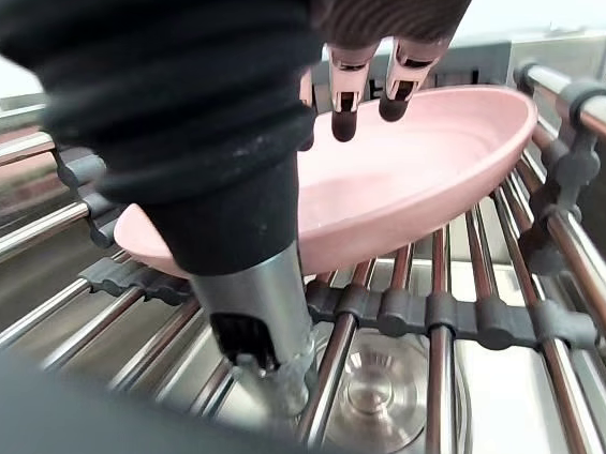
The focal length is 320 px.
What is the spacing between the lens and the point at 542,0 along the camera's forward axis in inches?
12.57

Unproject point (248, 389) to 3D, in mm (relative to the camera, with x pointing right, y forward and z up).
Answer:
(-12, 70, -35)

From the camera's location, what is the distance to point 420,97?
21.0cm

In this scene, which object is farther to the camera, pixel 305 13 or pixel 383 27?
pixel 383 27

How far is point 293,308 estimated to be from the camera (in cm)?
6.9

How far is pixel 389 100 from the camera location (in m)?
0.162

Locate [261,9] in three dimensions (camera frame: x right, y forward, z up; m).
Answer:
(-0.006, 0.046, 0.031)

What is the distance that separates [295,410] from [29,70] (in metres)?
0.078

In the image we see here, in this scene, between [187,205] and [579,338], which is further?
[579,338]

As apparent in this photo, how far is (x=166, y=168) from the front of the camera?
0.165 ft

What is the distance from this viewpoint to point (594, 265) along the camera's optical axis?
0.238ft

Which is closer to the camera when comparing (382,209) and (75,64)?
(75,64)

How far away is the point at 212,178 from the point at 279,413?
0.052 m

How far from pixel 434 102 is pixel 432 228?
0.153 m

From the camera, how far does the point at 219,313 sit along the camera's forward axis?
0.063 m

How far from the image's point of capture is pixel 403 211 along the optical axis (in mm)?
79

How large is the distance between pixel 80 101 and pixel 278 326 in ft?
0.167
